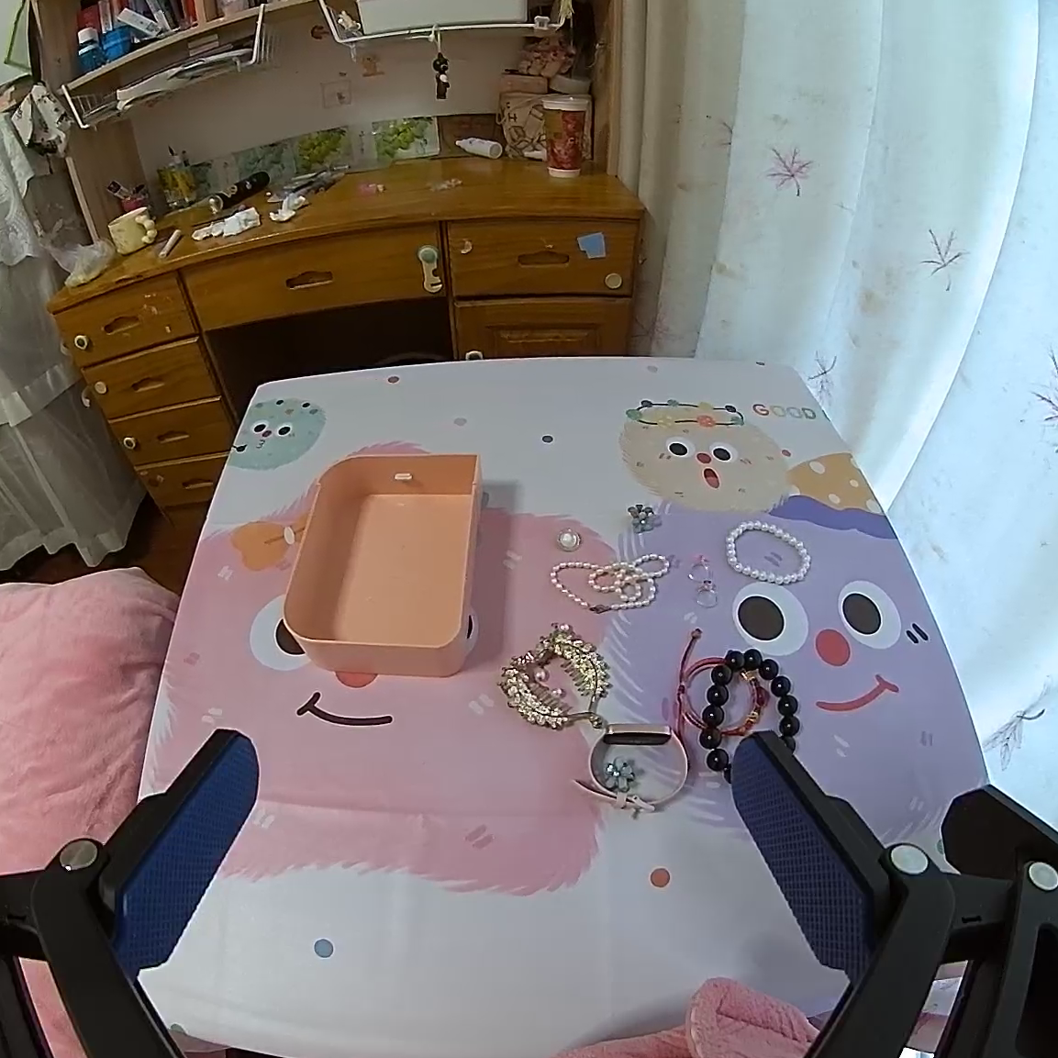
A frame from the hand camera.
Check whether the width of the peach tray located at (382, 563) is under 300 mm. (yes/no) Yes
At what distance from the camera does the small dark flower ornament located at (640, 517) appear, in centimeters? 45.6 cm, roughly.
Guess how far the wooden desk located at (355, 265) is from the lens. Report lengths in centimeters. It's about 86.2 cm away.
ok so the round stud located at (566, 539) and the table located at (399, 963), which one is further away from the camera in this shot It would be the round stud.
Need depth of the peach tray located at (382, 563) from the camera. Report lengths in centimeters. Its depth is about 45.1 cm.
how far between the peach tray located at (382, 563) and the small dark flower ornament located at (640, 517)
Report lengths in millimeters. Just about 216 mm.
